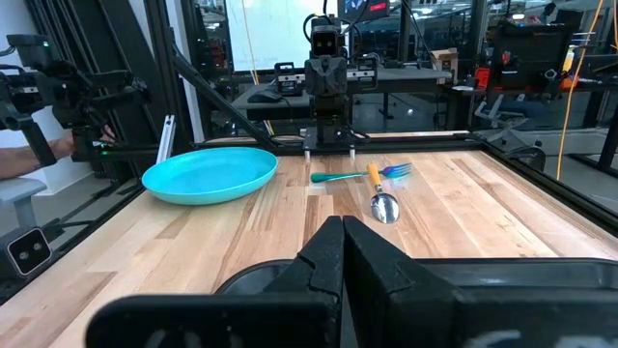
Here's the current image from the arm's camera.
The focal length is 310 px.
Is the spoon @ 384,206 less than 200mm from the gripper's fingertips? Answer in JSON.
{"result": false}

